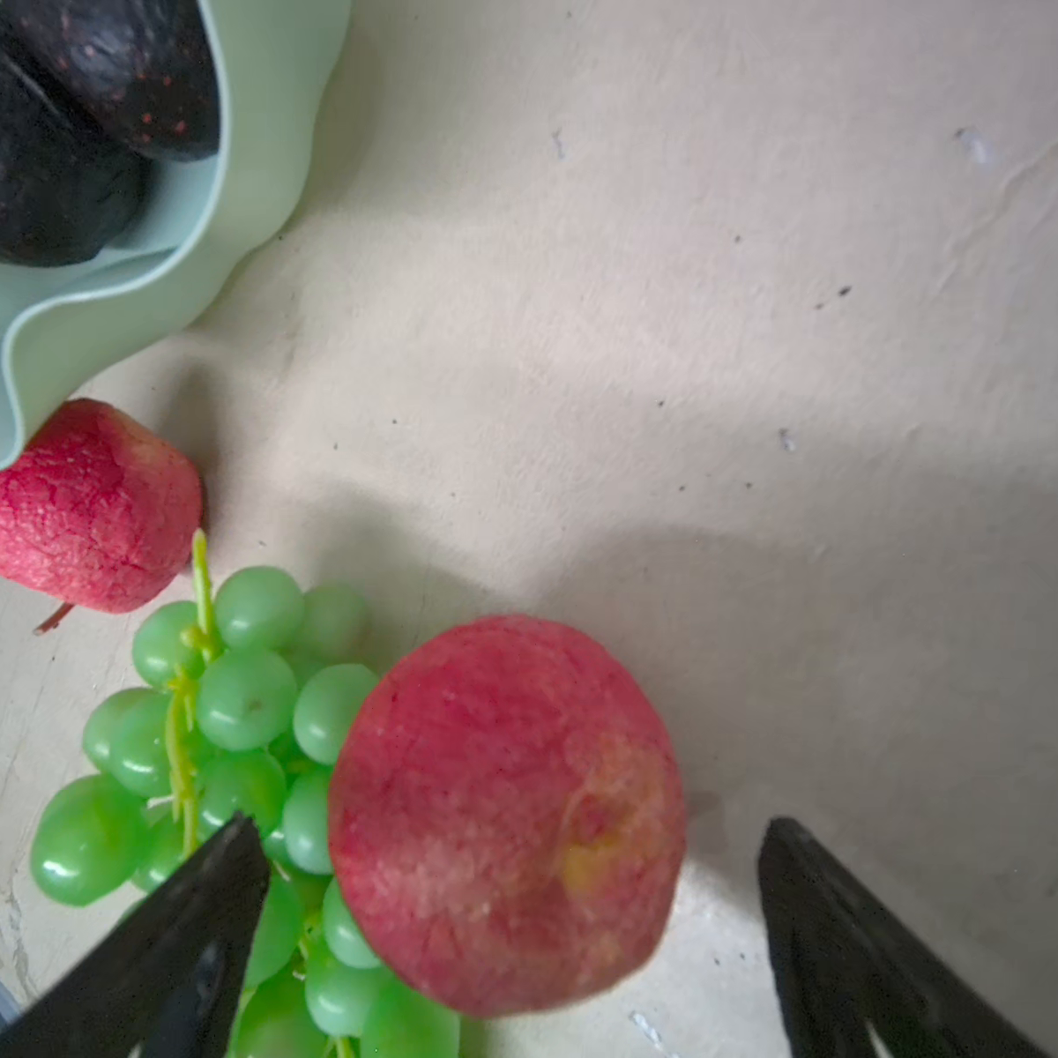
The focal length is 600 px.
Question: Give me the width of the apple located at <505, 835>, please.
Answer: To fit around the apple located at <505, 835>, the fingers should spread 5.4 centimeters.

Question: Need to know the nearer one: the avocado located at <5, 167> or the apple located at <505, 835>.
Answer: Looking at the avocado located at <5, 167> and the apple located at <505, 835>, what sits nearer the lens is the apple.

